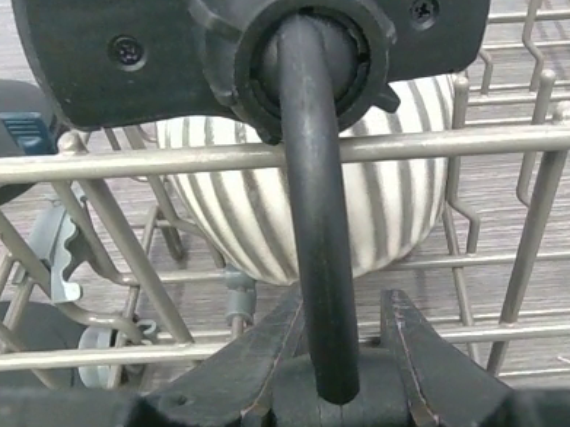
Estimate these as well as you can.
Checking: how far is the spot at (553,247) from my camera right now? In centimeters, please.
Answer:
26.8
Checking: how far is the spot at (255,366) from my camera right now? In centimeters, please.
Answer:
9.1
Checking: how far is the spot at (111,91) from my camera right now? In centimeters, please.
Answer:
10.0
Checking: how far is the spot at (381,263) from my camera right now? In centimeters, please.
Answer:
18.5
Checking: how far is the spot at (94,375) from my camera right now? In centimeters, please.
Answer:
22.2
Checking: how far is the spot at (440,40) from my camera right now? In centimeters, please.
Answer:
10.8
